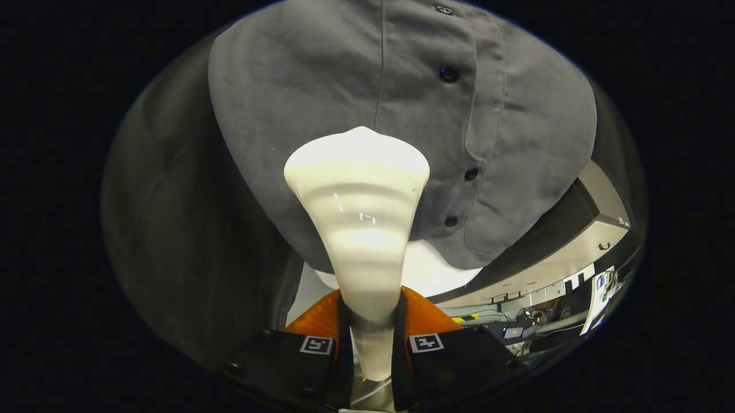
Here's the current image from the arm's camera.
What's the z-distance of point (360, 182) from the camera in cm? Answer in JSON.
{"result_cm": 10.9}
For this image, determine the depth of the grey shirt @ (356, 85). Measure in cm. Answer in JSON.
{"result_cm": 9.4}
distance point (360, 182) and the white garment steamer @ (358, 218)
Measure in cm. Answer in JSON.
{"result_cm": 2.4}
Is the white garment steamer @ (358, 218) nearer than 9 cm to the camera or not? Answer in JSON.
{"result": false}
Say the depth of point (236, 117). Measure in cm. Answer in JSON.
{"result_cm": 9.8}
